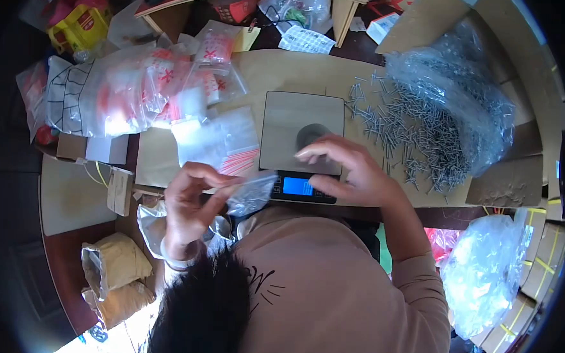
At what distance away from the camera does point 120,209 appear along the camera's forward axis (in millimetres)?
541

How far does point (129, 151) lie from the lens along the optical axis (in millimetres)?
424

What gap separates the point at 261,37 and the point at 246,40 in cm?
3.8

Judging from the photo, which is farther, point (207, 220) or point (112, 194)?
point (112, 194)

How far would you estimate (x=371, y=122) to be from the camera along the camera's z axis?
1.323 ft

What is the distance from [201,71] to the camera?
36.8 cm

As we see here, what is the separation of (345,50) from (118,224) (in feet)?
4.774

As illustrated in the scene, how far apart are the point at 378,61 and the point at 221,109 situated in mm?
420

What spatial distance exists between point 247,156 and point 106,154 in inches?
15.04

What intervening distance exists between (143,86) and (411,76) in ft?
2.034

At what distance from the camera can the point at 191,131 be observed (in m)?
0.397

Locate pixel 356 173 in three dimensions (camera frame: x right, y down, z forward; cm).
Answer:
(8.5, -0.3, 21.5)

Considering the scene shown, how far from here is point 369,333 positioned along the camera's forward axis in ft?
0.472

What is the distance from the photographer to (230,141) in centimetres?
40.7

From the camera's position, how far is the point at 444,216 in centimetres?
40.9

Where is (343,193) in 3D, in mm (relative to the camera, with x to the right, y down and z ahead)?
(73, 20, 225)

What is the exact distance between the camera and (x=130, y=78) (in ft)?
0.926

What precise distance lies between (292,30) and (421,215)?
0.553 metres

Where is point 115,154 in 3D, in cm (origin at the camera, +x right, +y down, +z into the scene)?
(-43.8, -5.7, 37.8)
